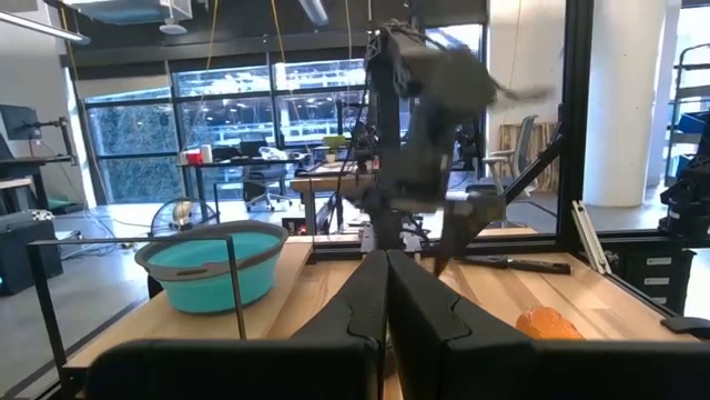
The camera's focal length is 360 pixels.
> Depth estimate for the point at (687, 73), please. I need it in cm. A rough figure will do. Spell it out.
Three hundred seventy-two centimetres.
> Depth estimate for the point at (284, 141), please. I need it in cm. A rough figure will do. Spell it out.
Four hundred fifty-one centimetres.
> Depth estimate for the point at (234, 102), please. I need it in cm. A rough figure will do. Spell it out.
Four hundred forty-five centimetres.
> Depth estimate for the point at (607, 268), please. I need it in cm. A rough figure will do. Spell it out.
Sixty-three centimetres.
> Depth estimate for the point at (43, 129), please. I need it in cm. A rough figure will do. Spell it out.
Three hundred ninety-five centimetres.
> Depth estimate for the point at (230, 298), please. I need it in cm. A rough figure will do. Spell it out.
Forty-five centimetres.
